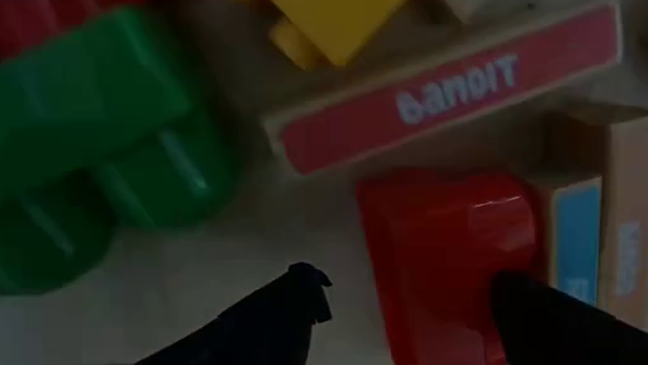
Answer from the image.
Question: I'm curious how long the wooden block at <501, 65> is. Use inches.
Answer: about 3.2 inches

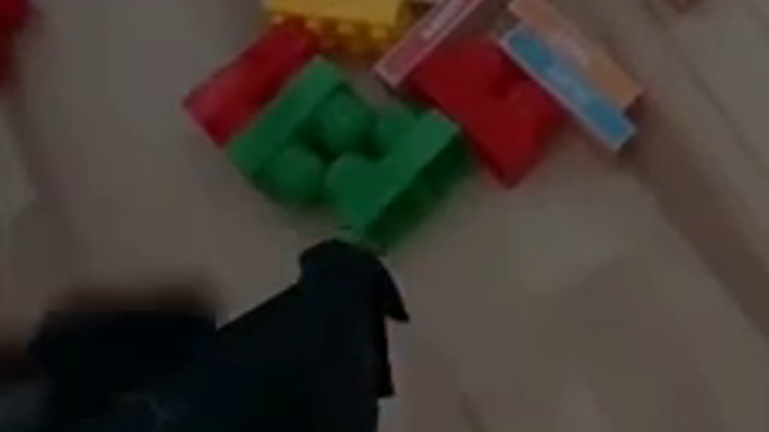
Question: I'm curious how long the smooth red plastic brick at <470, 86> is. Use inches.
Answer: about 2.8 inches

